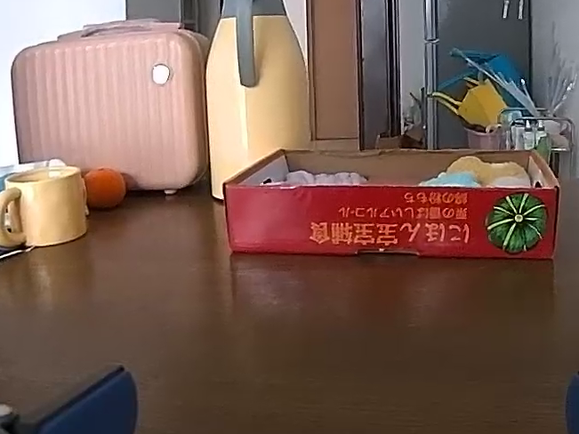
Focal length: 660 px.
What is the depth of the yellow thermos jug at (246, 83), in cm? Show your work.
True span ≈ 13.6 cm
Edge pixels: (207, 85), (307, 80)
Apparent span = √((307 - 207)² + (85 - 80)²) = 100 px
Distance = focal length × true span / apparent span = 660 × 13.6 / 100 = 89.8 cm
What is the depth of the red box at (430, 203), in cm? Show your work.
True span ≈ 32.2 cm
Edge pixels: (225, 200), (556, 206)
Apparent span = √((556 - 225)² + (206 - 200)²) = 331 px
Distance = focal length × true span / apparent span = 660 × 32.2 / 331 = 64.2 cm
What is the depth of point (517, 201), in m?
0.603
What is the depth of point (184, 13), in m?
3.896
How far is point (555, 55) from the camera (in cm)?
274.1
